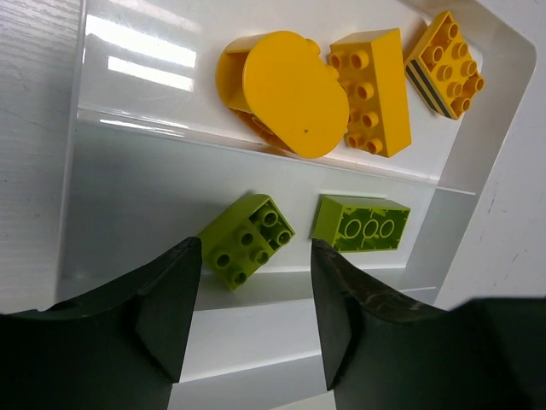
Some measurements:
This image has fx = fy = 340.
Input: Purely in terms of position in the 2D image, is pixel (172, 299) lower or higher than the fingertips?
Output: Lower.
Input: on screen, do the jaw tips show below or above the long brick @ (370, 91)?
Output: Below.
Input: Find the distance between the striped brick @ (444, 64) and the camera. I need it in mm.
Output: 200 mm.
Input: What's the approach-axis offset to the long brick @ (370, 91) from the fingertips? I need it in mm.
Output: 73 mm.
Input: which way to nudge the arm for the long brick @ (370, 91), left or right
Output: Right.
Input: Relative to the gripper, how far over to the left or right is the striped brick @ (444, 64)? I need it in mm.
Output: Right 112 mm.
